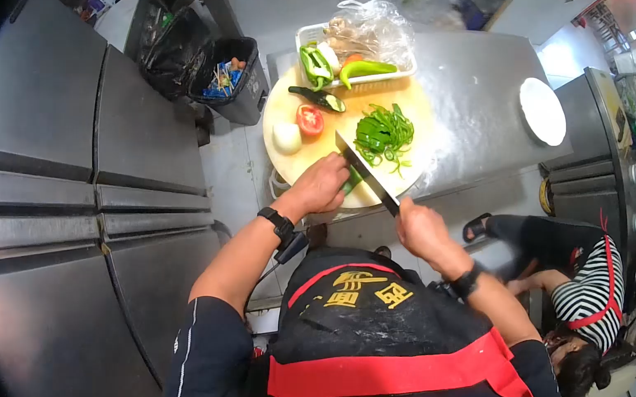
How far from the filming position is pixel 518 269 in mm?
913

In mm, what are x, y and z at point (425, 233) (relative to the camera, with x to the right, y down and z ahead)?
(169, 55, 373)

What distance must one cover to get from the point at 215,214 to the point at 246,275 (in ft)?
3.85

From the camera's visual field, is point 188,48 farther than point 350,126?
Yes

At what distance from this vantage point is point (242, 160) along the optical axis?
1473mm

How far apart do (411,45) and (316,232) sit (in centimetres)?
109.4

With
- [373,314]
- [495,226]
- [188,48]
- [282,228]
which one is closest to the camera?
[373,314]

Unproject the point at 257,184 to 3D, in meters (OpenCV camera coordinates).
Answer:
(-0.347, -0.080, 1.422)

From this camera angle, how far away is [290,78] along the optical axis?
59.0 centimetres

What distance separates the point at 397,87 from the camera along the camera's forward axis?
581mm

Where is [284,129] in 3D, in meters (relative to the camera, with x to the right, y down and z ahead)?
(-0.075, -0.152, 0.541)

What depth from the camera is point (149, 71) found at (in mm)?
789

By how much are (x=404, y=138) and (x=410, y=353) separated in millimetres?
466

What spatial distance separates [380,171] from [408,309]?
12.99 inches

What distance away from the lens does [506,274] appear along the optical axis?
966 millimetres

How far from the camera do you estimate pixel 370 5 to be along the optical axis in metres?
0.44

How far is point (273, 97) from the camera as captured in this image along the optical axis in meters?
0.59

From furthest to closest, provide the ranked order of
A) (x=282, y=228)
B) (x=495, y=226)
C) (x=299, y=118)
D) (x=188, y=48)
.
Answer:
(x=495, y=226)
(x=188, y=48)
(x=299, y=118)
(x=282, y=228)

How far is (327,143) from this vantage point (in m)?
0.57

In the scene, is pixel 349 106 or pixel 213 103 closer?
pixel 349 106

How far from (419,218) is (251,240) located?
0.27 meters

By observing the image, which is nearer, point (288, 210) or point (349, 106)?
point (288, 210)

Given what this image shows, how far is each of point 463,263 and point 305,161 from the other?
39.2 centimetres
